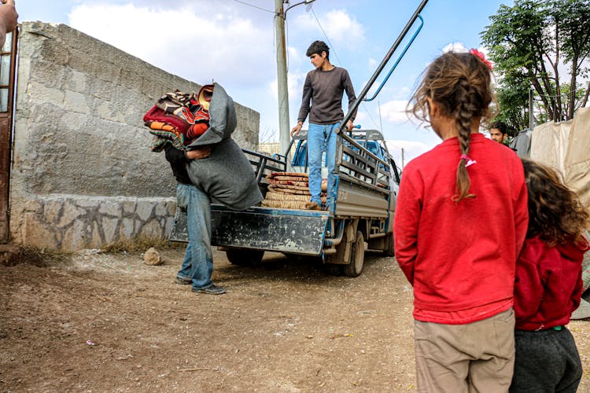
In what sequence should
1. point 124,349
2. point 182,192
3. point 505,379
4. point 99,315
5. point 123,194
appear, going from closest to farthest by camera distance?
point 505,379 < point 124,349 < point 99,315 < point 182,192 < point 123,194

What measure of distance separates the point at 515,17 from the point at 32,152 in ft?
68.8

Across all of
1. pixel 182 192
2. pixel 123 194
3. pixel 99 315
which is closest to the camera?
pixel 99 315

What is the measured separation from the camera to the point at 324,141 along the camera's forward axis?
222 inches

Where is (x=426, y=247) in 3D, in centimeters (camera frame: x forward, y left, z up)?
(156, -44, -17)

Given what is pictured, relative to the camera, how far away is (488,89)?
157cm

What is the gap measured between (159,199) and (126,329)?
4.03 m

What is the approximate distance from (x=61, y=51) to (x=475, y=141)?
5600mm

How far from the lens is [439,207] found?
1512mm

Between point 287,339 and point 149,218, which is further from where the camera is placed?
point 149,218

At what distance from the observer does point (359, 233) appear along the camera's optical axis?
249 inches

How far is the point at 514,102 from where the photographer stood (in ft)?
69.8

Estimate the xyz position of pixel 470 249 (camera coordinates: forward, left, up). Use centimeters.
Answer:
(150, -56, -17)

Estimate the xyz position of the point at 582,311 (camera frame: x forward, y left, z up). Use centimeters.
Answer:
(413, -253, -102)

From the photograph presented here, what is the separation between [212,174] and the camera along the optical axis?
4.68 metres

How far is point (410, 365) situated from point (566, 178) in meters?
5.34

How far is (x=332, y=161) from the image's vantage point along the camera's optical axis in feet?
17.1

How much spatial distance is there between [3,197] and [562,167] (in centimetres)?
801

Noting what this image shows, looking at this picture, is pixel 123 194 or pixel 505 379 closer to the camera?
pixel 505 379

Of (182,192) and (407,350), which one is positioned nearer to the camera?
(407,350)

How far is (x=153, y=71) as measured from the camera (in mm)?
7309

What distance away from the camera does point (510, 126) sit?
22.7 m

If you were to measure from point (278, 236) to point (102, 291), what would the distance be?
184 cm
